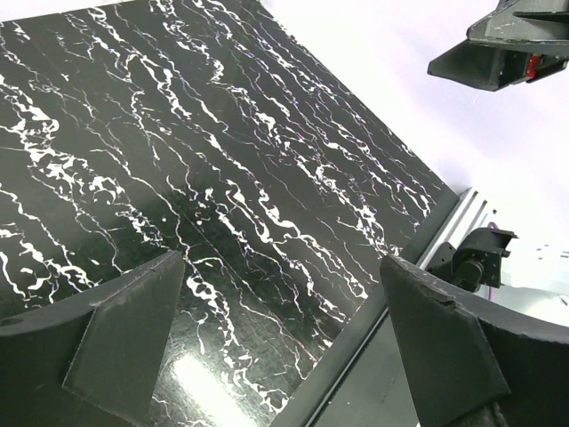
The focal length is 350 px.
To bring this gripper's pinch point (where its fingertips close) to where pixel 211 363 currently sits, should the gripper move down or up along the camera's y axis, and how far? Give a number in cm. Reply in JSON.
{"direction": "down", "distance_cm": 16.0}

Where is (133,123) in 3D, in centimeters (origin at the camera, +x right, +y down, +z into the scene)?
(-23.8, -14.6, 53.9)

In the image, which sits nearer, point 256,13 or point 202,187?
point 202,187

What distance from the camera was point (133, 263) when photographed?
441 millimetres

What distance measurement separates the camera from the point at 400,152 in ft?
2.513

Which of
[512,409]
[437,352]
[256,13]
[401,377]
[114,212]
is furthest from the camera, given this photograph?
[256,13]

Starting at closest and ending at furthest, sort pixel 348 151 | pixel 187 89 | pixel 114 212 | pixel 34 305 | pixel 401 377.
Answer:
pixel 34 305 → pixel 114 212 → pixel 401 377 → pixel 187 89 → pixel 348 151

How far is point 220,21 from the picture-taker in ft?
2.433

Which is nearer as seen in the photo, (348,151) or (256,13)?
(348,151)

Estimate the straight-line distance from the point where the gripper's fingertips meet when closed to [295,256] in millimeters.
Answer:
392

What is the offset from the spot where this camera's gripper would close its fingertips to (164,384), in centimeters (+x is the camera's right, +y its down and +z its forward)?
(-13.7, 17.2, 24.3)

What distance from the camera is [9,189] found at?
0.425 meters

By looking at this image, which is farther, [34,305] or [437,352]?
[34,305]

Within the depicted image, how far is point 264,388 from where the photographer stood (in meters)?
0.432

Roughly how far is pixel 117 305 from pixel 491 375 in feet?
0.297

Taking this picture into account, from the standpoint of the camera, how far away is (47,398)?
0.069 meters

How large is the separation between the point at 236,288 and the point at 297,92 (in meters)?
0.446

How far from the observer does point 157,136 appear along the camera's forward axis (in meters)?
0.545

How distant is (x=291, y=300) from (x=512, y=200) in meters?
0.590

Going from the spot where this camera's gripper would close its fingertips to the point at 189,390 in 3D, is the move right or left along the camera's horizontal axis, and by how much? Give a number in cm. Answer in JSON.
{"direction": "left", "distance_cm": 11.0}

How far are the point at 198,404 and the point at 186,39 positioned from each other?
63.5 centimetres

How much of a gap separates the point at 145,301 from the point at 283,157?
0.532 m

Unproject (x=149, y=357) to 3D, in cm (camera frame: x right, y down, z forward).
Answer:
(-4.6, 4.7, 11.5)

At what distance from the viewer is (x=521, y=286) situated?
47.5 cm

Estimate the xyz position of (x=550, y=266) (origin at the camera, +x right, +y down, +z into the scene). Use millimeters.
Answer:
(345, 65, 446)

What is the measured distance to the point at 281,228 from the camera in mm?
552

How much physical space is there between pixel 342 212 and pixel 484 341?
0.551 m
